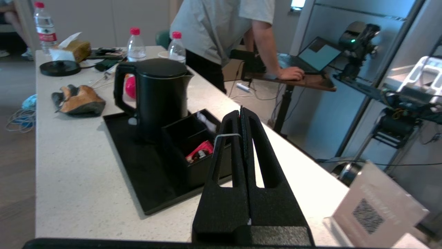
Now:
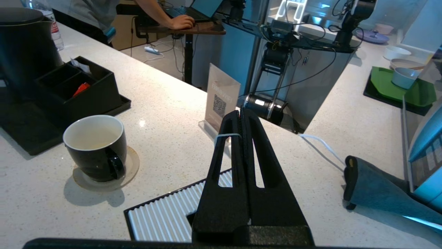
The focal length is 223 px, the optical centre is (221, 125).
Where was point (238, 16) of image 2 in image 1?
[354, 74]
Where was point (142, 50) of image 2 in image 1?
[233, 85]
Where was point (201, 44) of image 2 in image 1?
[297, 93]
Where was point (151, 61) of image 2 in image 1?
[241, 97]
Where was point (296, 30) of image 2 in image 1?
[433, 101]
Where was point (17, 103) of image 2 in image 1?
[141, 144]
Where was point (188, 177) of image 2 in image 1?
out of view
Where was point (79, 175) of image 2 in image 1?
out of view
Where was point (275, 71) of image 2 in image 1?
[390, 142]
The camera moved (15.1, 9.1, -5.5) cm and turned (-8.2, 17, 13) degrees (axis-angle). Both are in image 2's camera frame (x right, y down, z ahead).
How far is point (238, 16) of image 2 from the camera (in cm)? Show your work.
In image 1: (354, 74)
Lens distortion: small
With the camera's turn undone = (354, 74) rotated by (8.2, -17, -13) degrees = (264, 27)
Disparity in x = 264 - 238 = 26 px
Pixels from centre = 264 - 221 = 43 px
Depth = (focal length · move right - pixels from centre · move ahead) / disparity = (223 · 15.1 - 43 · (-5.5)) / 26 = (3367.3 - (-236.5)) / 26 = 3603.8 / 26 = 138.6 cm
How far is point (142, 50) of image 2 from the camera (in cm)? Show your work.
In image 1: (233, 85)
Lens distortion: small
With the camera's turn undone = (233, 85) rotated by (8.2, -17, -13) degrees = (151, 55)
Disparity in x = 151 - 142 = 9 px, too small to triangulate
Estimated depth ≈ 282.1 cm
